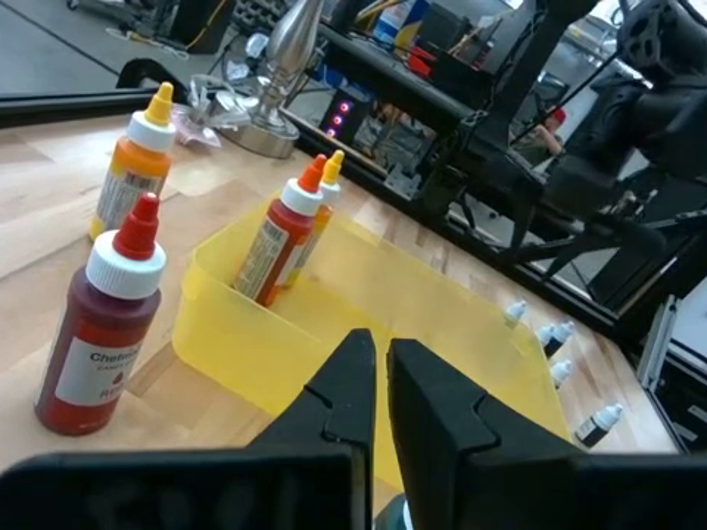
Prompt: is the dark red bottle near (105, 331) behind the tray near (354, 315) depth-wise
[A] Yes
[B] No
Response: B

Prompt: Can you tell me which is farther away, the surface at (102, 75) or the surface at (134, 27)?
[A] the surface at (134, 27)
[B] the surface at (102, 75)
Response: A

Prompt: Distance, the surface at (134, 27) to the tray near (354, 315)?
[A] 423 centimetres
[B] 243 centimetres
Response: A

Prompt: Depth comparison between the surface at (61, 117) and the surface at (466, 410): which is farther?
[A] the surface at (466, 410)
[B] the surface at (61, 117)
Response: B

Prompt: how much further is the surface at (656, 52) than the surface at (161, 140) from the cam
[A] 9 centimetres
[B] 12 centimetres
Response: B

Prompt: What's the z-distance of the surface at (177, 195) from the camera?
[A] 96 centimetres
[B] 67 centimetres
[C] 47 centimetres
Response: C

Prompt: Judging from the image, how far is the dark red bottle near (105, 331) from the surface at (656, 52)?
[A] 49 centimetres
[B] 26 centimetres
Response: A

